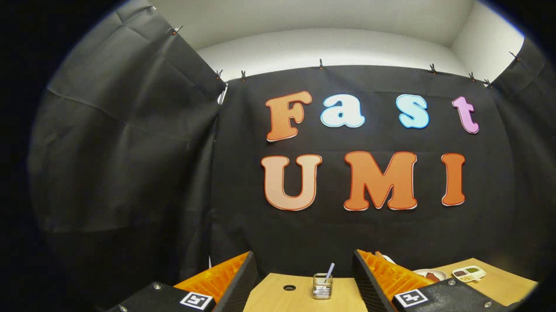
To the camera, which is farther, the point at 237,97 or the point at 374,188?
the point at 237,97

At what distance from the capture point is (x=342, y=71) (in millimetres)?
1078

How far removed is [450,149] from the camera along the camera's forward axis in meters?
0.716

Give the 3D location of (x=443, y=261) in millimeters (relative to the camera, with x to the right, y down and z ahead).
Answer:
(812, 592, 531)

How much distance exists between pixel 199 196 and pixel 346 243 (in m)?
0.754

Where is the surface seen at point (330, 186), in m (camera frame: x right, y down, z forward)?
(0.237, 0.158, 0.834)

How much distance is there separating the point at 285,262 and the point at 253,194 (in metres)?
0.421

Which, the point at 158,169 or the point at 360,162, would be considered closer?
the point at 158,169

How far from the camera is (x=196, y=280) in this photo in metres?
0.087

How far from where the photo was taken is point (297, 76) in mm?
1151

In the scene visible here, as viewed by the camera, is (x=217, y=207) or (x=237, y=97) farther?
(x=237, y=97)

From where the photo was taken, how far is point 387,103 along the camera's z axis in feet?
2.982

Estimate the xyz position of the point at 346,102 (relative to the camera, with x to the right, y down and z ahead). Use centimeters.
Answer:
(36.8, -35.3, 97.5)

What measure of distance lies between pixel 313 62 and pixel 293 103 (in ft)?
1.867

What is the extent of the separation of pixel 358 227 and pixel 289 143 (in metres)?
0.579

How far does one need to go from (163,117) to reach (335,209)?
0.904 metres

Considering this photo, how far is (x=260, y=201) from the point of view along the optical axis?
903mm

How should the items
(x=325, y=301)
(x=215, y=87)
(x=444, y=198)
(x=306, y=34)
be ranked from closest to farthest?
(x=325, y=301), (x=444, y=198), (x=215, y=87), (x=306, y=34)

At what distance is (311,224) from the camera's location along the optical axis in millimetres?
802

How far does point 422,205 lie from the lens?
0.677 m

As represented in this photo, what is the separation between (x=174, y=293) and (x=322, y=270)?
87.8cm

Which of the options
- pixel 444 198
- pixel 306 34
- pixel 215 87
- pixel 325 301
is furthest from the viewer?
pixel 306 34

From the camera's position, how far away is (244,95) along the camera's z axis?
119.2 cm
